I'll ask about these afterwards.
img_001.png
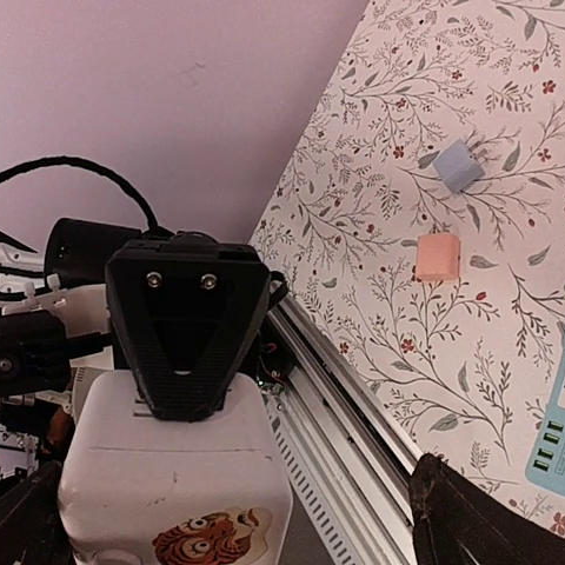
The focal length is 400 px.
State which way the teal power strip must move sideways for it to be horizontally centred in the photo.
left
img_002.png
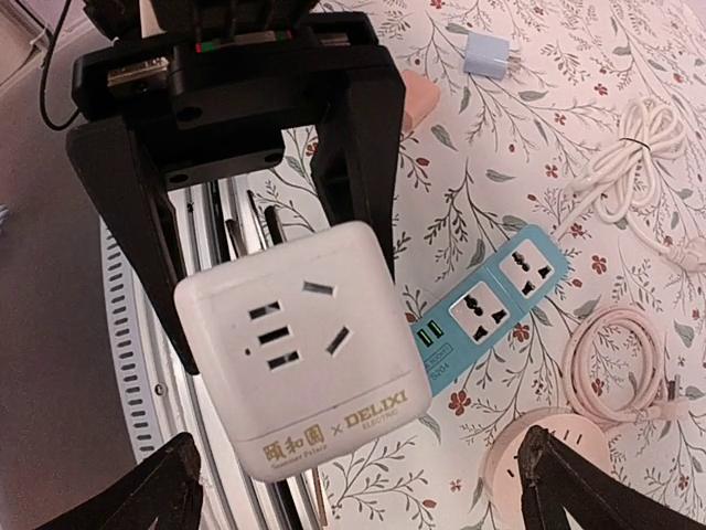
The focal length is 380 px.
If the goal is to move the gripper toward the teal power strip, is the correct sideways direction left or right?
right
